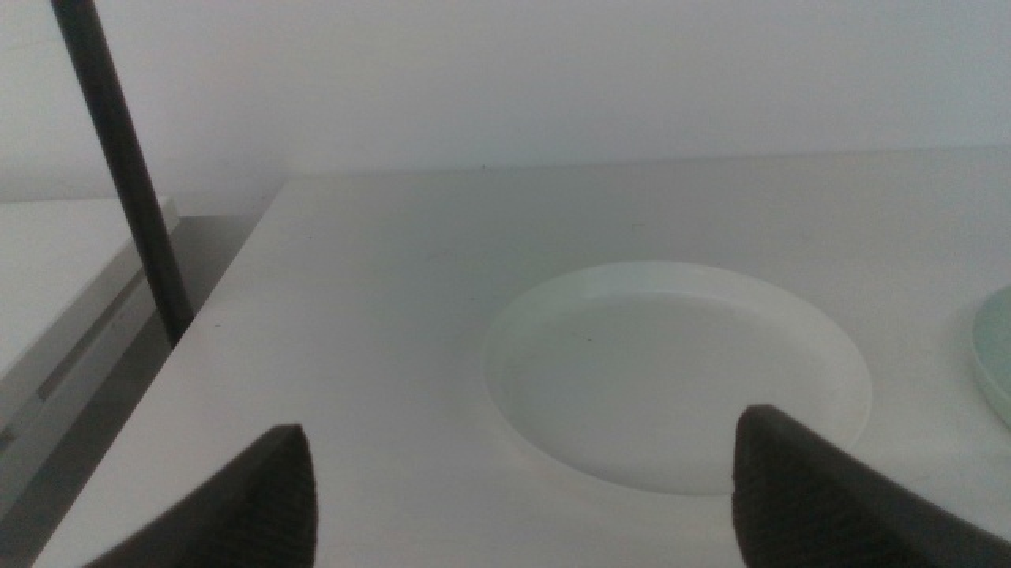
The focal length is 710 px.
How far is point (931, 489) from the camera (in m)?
0.301
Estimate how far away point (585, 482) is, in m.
0.303
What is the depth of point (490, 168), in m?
0.640
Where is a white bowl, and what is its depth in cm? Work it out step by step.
Position in the image: (680, 371)
Edge pixels: (487, 378), (871, 378)
Size in pixels = 871 − 487 = 384 px
Actual size ≈ 18.8 cm
Distance = focal length × actual size / size in pixels = 710 × 18.8 / 384 = 34.8 cm
